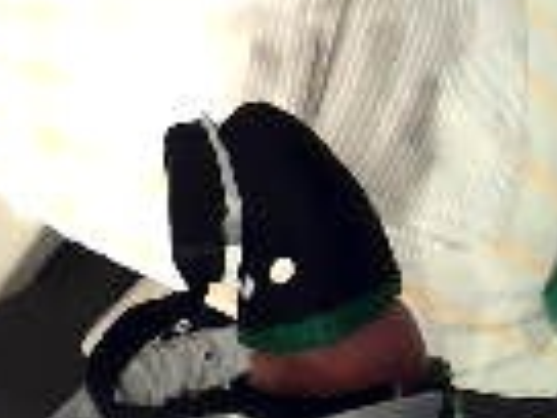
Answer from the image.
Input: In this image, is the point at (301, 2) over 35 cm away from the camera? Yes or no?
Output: No
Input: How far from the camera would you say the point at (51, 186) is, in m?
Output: 0.257 m
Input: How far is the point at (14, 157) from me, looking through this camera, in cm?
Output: 25.3 cm
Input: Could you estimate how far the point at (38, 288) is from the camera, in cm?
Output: 95.6 cm
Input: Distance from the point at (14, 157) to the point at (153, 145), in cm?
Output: 17.6 cm
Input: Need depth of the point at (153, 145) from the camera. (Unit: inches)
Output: 9.4 in
